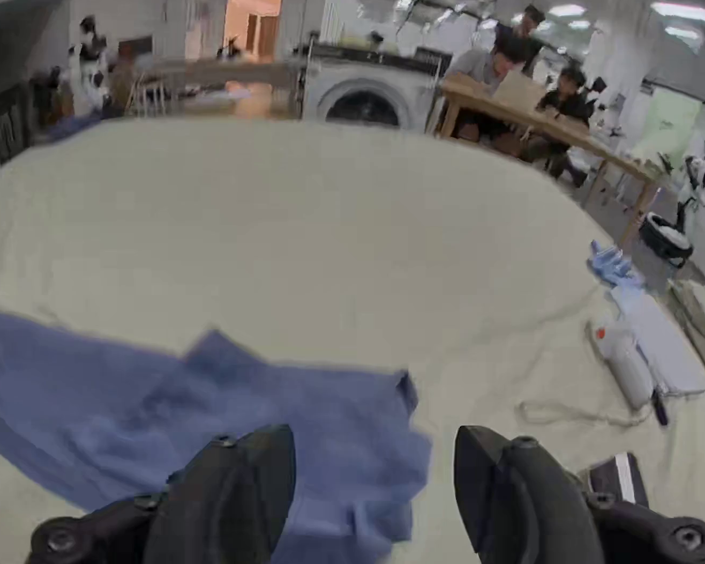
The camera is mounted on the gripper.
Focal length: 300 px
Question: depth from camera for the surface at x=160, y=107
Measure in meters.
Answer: 3.366 meters

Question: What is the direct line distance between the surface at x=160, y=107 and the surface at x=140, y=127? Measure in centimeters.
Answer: 386.4 centimeters

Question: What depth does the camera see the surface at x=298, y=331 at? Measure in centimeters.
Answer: 25.9 centimeters

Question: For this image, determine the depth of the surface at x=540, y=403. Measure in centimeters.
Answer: 22.6 centimeters

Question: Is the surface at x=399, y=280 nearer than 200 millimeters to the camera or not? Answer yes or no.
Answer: no

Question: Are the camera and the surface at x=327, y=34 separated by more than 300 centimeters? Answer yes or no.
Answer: yes

